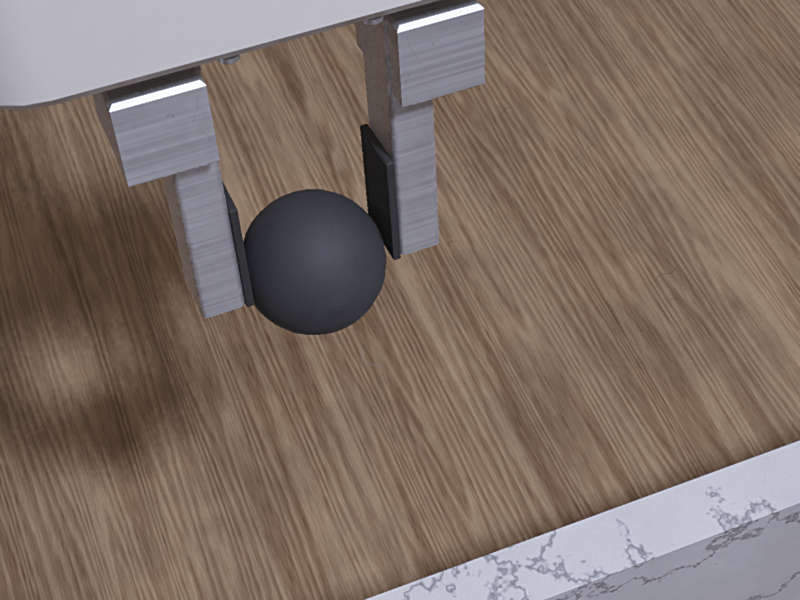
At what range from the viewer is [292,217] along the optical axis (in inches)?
13.77

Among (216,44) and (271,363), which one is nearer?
(216,44)

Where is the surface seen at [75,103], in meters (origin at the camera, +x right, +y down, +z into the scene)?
(-0.187, -0.113, 0.772)

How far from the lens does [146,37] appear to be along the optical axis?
27.8cm

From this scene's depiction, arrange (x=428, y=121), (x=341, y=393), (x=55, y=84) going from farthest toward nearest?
(x=341, y=393), (x=428, y=121), (x=55, y=84)

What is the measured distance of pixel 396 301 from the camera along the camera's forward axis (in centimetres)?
69.7

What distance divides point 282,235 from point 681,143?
1.534 ft

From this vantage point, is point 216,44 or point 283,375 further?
point 283,375

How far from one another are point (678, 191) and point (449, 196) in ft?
0.420

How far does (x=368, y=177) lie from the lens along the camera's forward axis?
0.362 m

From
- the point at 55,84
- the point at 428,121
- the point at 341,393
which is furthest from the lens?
the point at 341,393

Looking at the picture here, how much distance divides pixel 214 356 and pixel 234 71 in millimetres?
201

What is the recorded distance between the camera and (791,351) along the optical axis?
2.250 feet

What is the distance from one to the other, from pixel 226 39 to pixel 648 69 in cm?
55.6

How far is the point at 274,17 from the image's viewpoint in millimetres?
286

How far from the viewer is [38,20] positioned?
266mm

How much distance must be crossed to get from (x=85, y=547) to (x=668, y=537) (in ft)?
0.970

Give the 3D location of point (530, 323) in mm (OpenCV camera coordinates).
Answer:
(67, 12, 691)

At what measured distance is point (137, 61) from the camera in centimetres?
28.0

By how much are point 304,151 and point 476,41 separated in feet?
1.452

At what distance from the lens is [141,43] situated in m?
0.278

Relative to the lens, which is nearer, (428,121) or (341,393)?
(428,121)

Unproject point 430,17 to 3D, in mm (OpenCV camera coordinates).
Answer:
(7, -66, 311)
